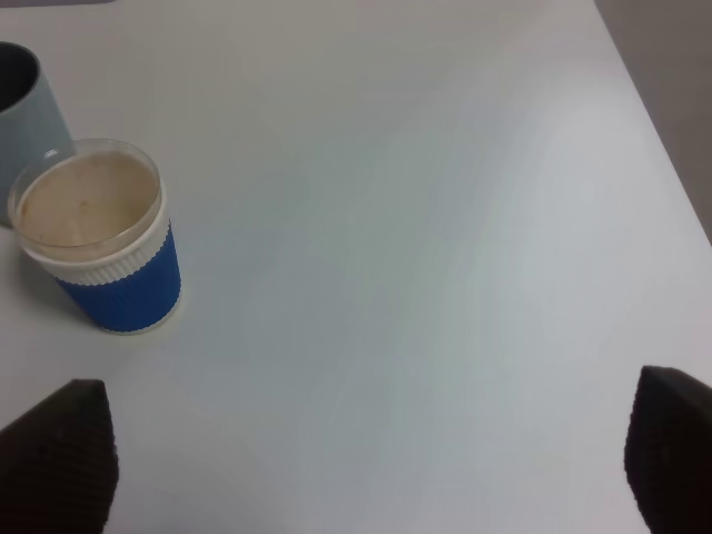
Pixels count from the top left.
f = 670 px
**closer to camera: pixel (535, 181) or pixel (27, 335)?**
Pixel (27, 335)

**closer to camera: pixel (19, 405) or pixel (211, 263)?**
Pixel (19, 405)

**closer to camera: pixel (584, 261) or pixel (589, 89)?**
Pixel (584, 261)

